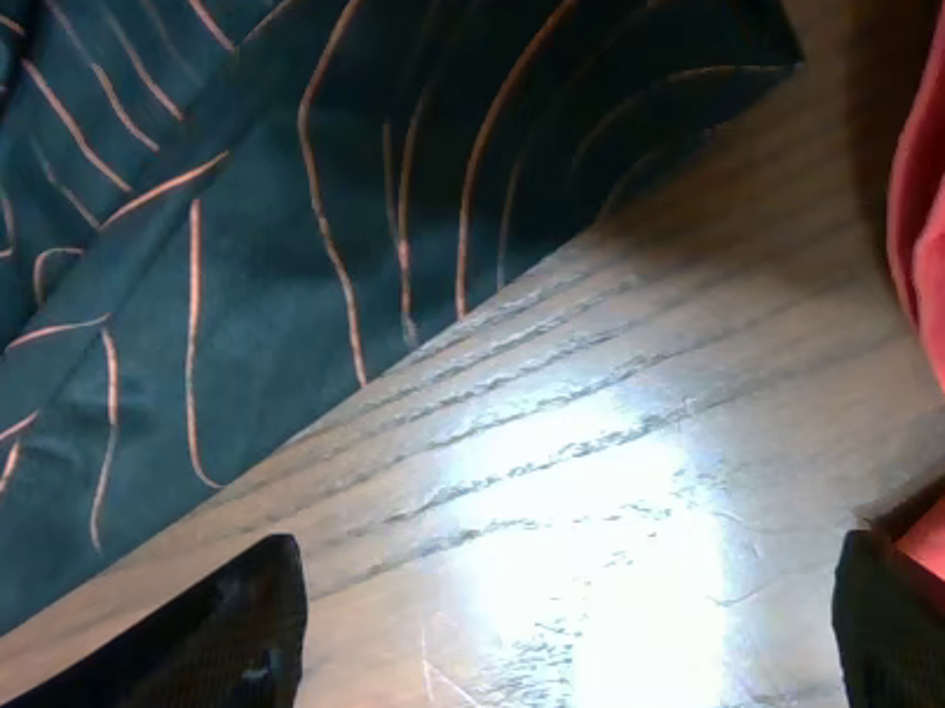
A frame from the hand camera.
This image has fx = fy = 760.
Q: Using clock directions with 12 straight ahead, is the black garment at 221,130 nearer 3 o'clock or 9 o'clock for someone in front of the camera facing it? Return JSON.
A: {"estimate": "3 o'clock"}
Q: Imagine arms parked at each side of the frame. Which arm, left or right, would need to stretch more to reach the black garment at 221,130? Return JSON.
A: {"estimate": "right"}
